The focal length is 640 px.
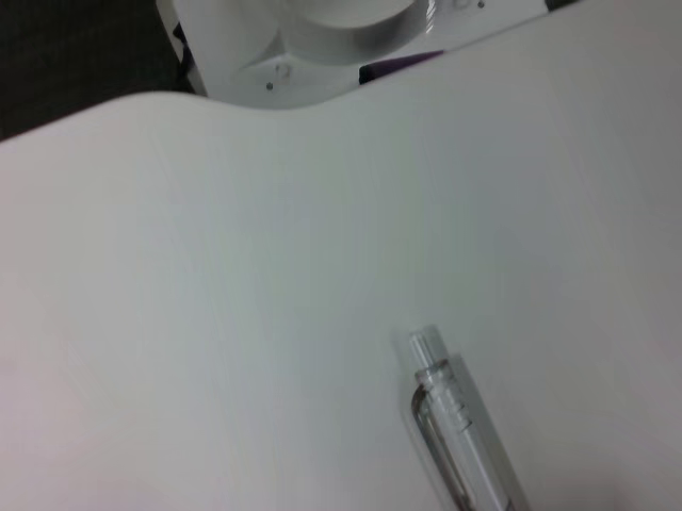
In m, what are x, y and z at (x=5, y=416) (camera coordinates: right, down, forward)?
(-0.103, 0.048, 0.197)

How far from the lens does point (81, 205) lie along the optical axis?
0.669ft

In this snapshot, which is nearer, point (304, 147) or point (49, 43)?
point (304, 147)

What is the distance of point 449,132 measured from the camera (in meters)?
0.203

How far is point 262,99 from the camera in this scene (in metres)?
0.739

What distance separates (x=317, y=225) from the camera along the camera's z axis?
201 mm

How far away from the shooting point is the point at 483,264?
0.650 feet

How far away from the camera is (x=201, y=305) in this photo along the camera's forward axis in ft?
0.653

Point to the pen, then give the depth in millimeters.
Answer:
(459, 426), 190 millimeters

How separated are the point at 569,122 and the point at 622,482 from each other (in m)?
0.109

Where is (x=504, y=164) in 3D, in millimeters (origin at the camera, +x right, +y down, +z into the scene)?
(49, -29, 202)

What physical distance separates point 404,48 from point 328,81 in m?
0.095

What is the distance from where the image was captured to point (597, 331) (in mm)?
195

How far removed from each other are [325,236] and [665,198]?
0.105 metres

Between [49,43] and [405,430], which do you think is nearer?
[405,430]

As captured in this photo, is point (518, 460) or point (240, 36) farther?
point (240, 36)

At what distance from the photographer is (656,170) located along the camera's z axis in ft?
0.657

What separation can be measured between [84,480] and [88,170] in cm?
9.5
